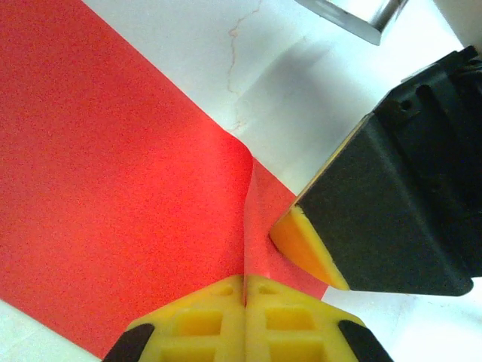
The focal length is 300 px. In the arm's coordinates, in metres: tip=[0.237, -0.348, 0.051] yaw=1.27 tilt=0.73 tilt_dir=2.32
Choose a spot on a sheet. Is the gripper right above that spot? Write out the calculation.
Sheet: pixel (113, 188)
Where the gripper would land: (212, 276)
Error right in the picture ≈ -0.041 m
Error up in the picture ≈ 0.034 m
Picture right, in the arm's axes = (cos(yaw), sin(yaw)) = (cos(1.27), sin(1.27)) = (0.296, 0.955)
Picture up, in the arm's axes = (-sin(yaw), cos(yaw)) = (-0.955, 0.296)
Move = error right × picture right + error up × picture up = -0.041 × (0.296, 0.955) + 0.034 × (-0.955, 0.296) = (-0.045, -0.029) m
Target = tip + move = (0.237, -0.348) + (-0.045, -0.029) = (0.192, -0.377) m
Length of the move = √((-0.045)² + (-0.029)²) = 0.054 m
Lined up (within 0.02 m)? 0.054 ≥ 0.02, so no
